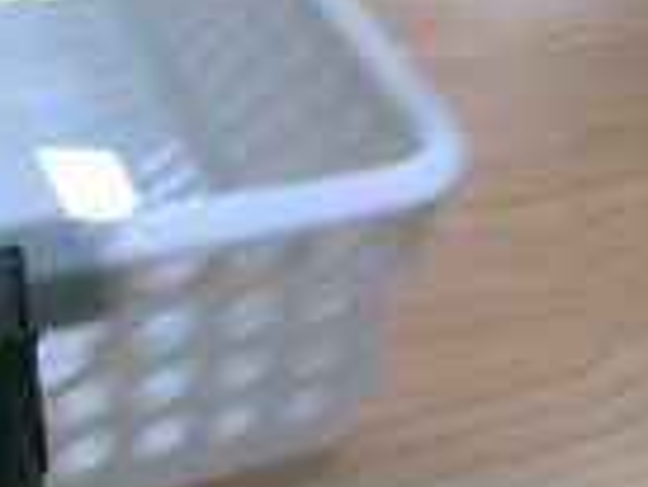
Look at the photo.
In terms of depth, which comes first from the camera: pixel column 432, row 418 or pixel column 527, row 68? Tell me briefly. That's pixel column 432, row 418.
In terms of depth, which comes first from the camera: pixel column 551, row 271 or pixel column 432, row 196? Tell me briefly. That's pixel column 432, row 196.
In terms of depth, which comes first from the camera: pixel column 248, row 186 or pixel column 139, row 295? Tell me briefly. That's pixel column 139, row 295.
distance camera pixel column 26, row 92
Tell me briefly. It's 31.7 centimeters away.
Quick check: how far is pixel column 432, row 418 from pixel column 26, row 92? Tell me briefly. Roughly 16.5 centimeters.
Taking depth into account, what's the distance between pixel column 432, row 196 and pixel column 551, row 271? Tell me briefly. Close to 12.7 centimeters.
